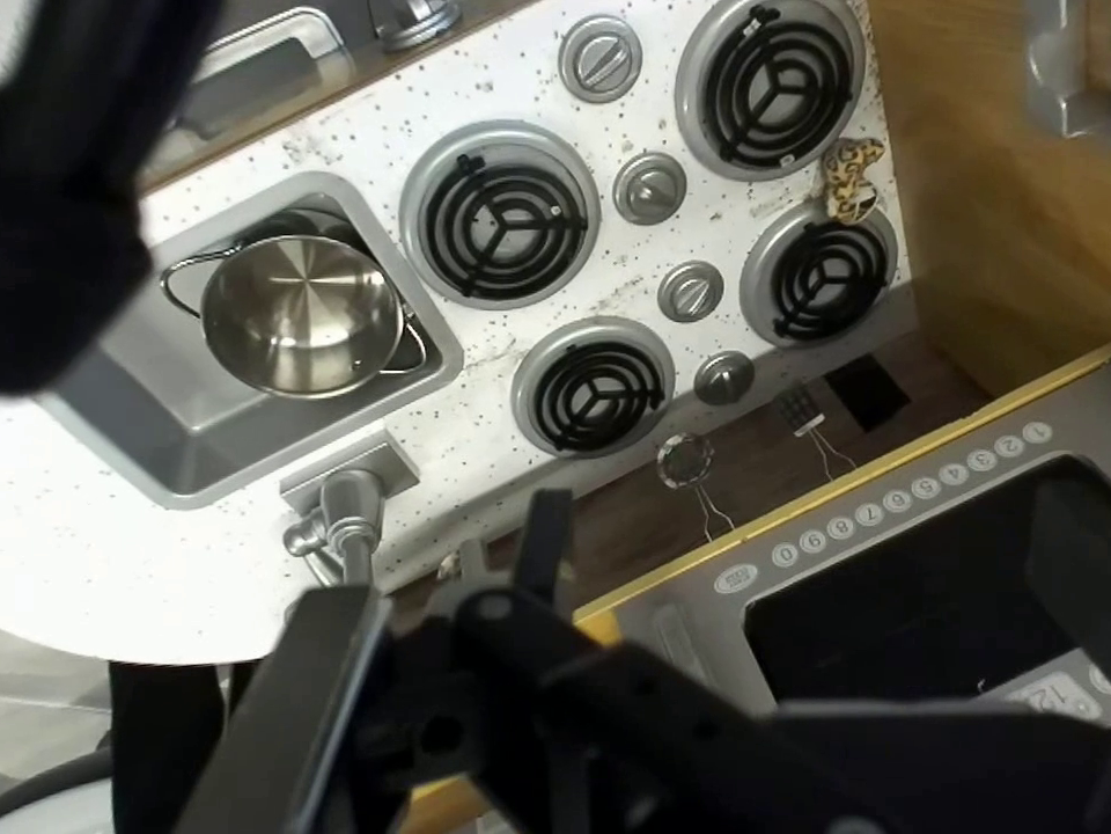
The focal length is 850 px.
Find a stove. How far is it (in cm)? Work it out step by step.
Position in the image: (773, 53)
Edges: (676, 90), (860, 90)
Size in the image = 860 − 676 = 184 px
Actual size ≈ 12.9 cm
Depth = focal length × actual size / size in the image = 850 × 12.9 / 184 = 59.6 cm
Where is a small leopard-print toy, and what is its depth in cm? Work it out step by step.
Position in the image: (855, 154)
Edges: (854, 139), (854, 224)
Size in the image = 224 − 139 = 85 px
Actual size ≈ 6.0 cm
Depth = focal length × actual size / size in the image = 850 × 6.0 / 85 = 60.0 cm
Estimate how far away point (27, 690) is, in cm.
157.7
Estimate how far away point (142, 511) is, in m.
0.636
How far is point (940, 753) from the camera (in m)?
0.088
